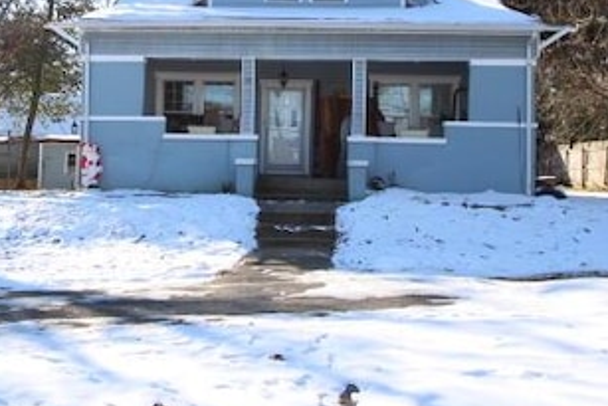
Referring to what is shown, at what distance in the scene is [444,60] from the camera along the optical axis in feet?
58.9

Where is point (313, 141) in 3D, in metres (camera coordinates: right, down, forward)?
(0.20, -1.29, 20.34)

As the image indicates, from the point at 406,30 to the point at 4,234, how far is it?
26.0 ft

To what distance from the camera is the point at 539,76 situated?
1346 inches

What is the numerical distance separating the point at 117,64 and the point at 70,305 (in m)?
9.44

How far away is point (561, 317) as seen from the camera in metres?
8.00

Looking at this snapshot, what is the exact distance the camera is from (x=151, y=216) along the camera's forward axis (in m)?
15.1

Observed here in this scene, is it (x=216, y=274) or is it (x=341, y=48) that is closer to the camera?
(x=216, y=274)

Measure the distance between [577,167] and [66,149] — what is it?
2030 centimetres

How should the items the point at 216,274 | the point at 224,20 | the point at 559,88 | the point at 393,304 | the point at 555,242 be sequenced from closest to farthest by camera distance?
the point at 393,304
the point at 216,274
the point at 555,242
the point at 224,20
the point at 559,88

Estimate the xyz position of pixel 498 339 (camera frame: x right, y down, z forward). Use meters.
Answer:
(1.34, 0.94, 7.00)

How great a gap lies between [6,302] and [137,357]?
365 cm

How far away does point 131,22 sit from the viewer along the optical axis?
17.4 m

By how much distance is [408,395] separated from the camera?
550 centimetres

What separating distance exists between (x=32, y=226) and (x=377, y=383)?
10.1m

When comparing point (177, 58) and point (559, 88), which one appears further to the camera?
point (559, 88)

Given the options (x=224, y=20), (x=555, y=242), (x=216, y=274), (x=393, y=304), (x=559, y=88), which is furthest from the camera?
(x=559, y=88)

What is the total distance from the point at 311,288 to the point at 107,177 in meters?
8.57

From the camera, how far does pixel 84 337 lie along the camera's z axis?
7372mm

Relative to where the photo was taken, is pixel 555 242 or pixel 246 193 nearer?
pixel 555 242

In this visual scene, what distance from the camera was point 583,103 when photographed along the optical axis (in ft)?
114

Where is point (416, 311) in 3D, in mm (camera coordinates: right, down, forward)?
(964, 929, 8581)

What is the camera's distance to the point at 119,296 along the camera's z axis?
9.98m
